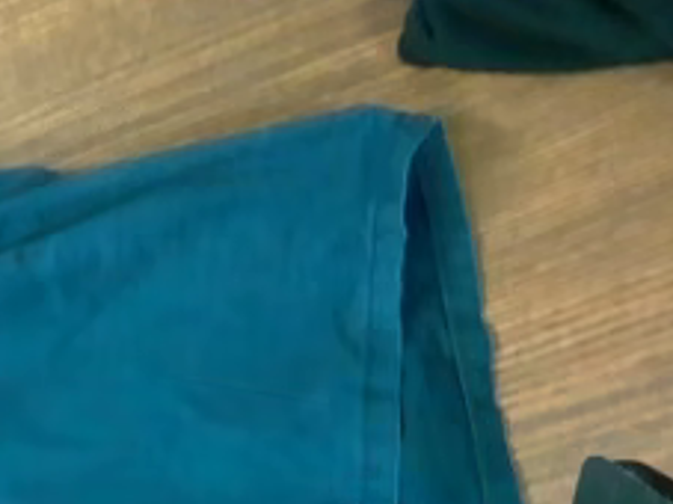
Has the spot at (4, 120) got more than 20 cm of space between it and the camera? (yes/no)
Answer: yes
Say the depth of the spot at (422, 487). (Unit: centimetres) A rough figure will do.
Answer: around 31 cm
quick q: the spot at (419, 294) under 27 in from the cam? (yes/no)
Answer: yes
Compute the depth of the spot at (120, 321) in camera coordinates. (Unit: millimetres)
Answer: around 318 mm
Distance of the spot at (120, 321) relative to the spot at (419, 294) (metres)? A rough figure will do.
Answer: around 0.10 m
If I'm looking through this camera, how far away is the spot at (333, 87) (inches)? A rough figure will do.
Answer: around 14 in
